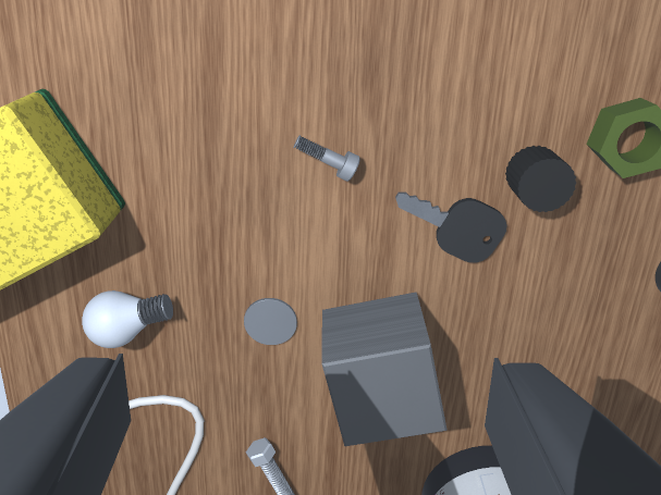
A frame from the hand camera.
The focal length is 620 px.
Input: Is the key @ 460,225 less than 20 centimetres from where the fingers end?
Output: Yep.
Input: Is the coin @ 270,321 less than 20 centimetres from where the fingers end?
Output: Yep.
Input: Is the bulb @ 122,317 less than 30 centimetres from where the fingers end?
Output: Yep.
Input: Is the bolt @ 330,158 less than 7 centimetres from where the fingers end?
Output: Nope.
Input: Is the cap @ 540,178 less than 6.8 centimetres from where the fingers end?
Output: Nope.
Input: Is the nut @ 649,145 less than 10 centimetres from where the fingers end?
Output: Nope.
